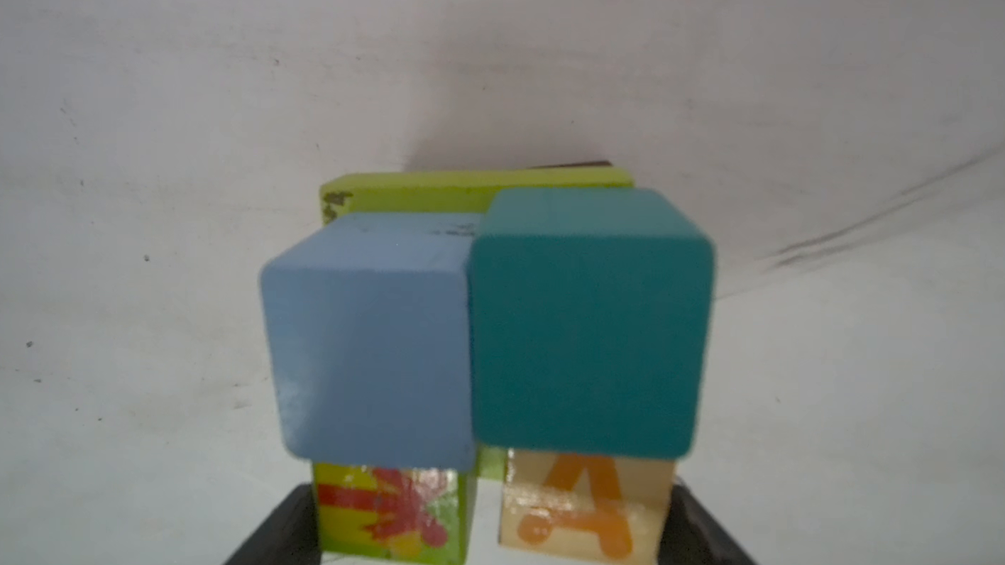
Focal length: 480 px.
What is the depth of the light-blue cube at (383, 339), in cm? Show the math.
True span ~ 2.9 cm
Edges: (268, 337), (470, 342)
Span in pixels = sqrt((470 - 268)**2 + (342 - 337)**2) = 202 px
Distance = focal length * true span / span in pixels = 480 * 2.9 / 202 = 6.9 cm
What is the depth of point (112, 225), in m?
0.152
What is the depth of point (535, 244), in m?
0.059
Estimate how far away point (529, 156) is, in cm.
13.0
